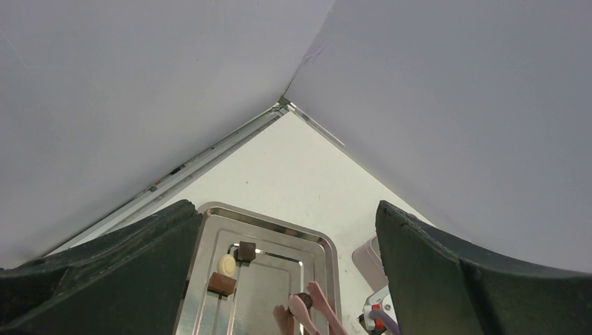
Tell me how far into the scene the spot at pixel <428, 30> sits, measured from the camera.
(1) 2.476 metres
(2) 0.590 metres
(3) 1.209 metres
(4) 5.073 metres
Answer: 2
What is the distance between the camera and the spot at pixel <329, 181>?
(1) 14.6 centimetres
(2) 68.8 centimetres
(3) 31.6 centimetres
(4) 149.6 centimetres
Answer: 2
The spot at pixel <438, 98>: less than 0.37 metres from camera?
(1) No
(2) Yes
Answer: 1
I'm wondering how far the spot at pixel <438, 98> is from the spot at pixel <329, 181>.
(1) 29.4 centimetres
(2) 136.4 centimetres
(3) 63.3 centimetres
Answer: 1
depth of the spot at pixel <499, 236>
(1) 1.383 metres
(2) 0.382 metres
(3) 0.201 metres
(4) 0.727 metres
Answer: 4
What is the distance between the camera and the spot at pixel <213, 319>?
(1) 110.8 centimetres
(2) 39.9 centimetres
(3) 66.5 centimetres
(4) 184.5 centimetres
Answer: 2
